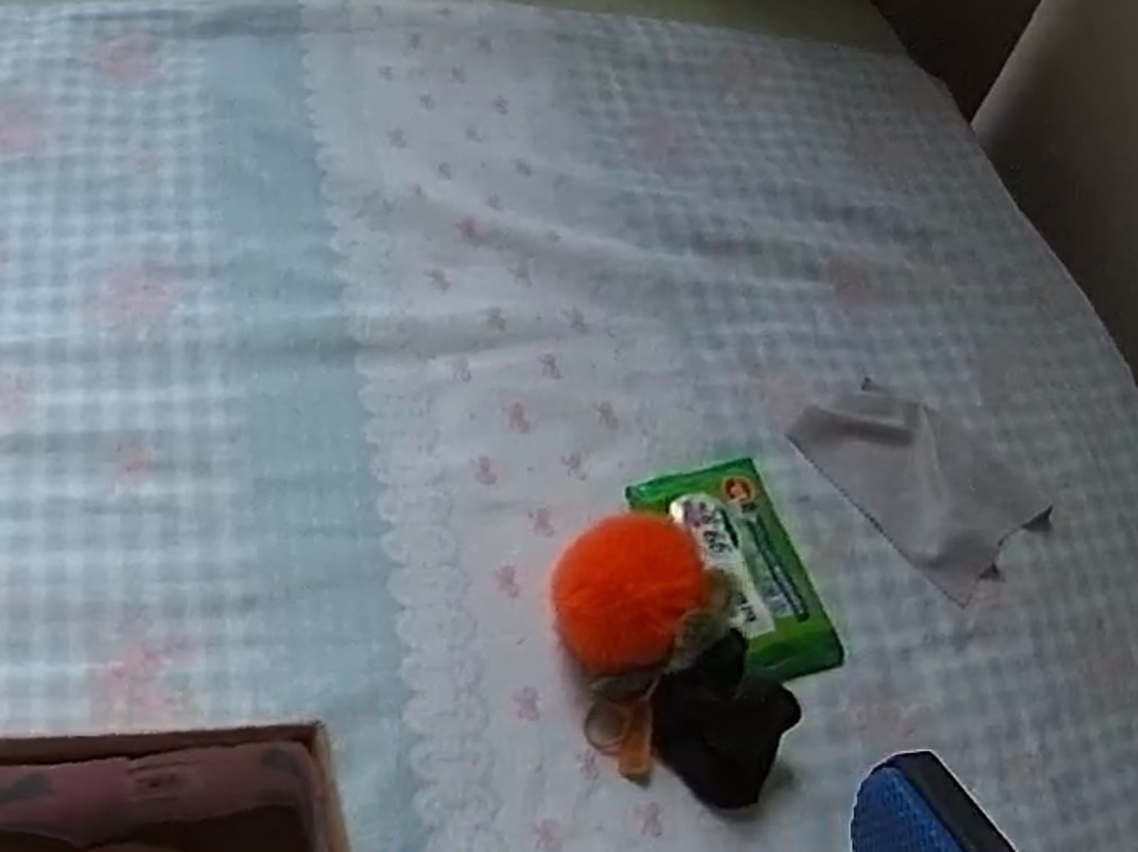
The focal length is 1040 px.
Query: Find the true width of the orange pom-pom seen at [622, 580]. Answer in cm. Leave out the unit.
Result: 6.8
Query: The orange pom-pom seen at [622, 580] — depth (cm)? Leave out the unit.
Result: 43.7
